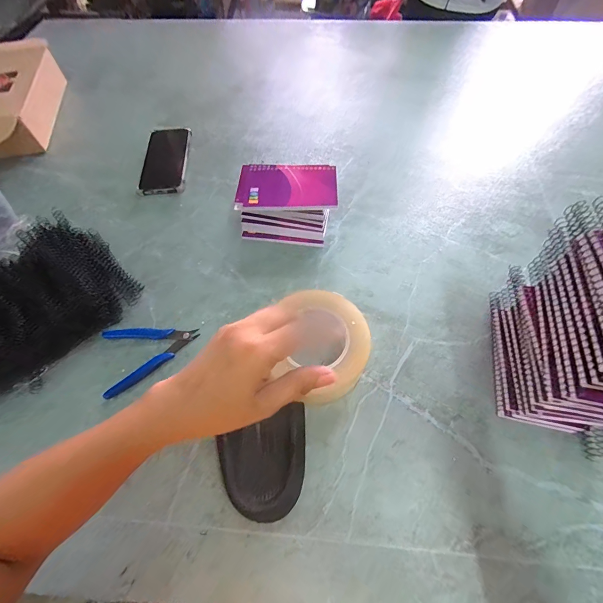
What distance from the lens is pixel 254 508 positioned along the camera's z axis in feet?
1.103

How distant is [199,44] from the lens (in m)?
0.872

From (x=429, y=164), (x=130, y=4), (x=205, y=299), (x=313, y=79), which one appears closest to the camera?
(x=205, y=299)

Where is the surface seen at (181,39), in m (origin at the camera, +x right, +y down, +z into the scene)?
(-0.317, -0.692, 0.871)

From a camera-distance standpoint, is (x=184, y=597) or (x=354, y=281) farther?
(x=354, y=281)

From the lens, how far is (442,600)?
1.006ft

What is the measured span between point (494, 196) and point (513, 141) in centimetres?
19.5

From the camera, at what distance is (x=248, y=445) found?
1.169ft

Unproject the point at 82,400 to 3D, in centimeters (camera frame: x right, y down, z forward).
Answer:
(-27.9, 12.6, 41.9)

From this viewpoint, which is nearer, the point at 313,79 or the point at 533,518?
the point at 533,518

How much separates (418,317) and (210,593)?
0.382m

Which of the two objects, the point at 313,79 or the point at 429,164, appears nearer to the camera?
the point at 429,164

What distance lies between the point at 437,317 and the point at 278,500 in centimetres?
30.0

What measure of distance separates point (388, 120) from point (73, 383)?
73.8 centimetres

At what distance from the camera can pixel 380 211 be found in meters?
0.552

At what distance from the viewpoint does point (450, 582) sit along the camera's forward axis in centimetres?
31.3

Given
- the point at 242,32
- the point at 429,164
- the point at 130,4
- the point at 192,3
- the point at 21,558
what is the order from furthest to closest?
the point at 130,4 → the point at 192,3 → the point at 242,32 → the point at 429,164 → the point at 21,558

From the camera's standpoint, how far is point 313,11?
1.945 meters

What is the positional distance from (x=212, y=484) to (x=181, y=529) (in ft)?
0.160

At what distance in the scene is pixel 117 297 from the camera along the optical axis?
0.479 m

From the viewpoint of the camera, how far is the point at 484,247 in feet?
1.676

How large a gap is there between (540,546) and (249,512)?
289 millimetres

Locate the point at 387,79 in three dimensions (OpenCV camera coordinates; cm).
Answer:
(21.0, -54.3, 80.5)
